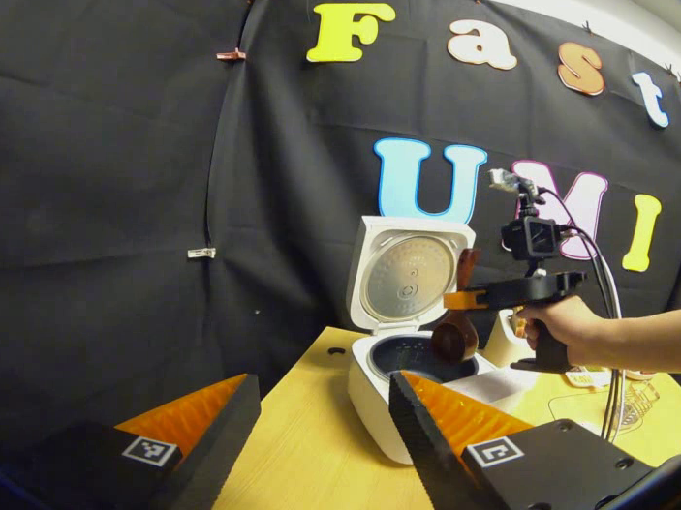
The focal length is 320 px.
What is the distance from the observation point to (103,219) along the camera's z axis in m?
0.523

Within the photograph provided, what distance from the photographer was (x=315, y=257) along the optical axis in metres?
0.892

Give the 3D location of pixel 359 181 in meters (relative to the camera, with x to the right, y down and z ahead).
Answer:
(0.056, -0.236, 0.853)

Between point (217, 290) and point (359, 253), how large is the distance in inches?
22.87

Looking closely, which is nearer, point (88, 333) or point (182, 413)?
point (182, 413)

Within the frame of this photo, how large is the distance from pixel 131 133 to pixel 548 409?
1.172m

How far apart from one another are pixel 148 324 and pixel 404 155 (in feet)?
2.851

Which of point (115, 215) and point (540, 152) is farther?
point (540, 152)

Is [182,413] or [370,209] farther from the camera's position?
[370,209]

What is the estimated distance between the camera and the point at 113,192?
0.537 meters

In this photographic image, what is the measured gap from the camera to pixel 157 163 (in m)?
0.640

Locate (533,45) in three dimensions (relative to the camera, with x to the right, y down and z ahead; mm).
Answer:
(674, -775, 658)

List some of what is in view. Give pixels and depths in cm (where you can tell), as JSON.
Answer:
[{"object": "rice cooker", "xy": [373, 392], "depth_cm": 43.0}, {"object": "wooden table", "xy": [299, 473]}]

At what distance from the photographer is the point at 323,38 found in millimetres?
775

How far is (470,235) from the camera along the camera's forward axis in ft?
1.798

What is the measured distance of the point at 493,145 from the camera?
0.768 metres

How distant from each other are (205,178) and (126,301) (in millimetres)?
456

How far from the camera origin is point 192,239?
0.805m
